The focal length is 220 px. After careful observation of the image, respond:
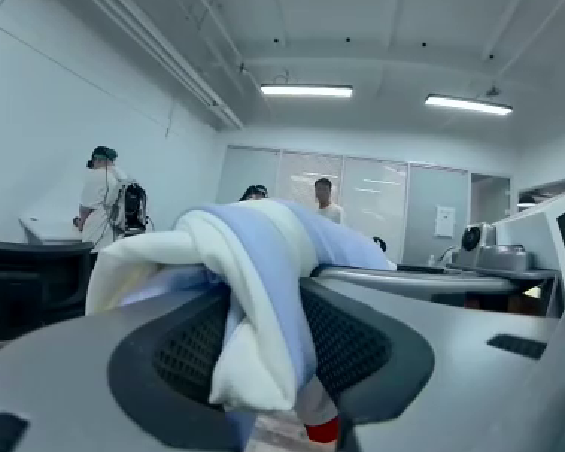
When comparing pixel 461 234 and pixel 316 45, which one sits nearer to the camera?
pixel 316 45

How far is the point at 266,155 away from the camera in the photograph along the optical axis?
3596mm

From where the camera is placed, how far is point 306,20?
2009mm

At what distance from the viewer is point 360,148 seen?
10.944 feet

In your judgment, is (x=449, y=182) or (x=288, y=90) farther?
(x=449, y=182)

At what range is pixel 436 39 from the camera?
1.920 meters

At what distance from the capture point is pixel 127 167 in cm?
211.4

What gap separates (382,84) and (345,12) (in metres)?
1.432

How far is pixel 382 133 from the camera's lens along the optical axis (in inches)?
128.20

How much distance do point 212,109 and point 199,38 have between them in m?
1.094

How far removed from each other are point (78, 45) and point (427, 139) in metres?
4.636

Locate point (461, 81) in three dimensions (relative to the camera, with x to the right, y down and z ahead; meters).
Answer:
(2.751, -1.953, 2.437)

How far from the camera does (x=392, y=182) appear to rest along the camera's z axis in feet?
10.728

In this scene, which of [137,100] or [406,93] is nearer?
[137,100]

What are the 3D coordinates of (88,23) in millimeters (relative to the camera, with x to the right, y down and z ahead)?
(-1760, -1726, 1048)

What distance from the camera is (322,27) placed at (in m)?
2.111

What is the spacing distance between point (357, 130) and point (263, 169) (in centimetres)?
167.1
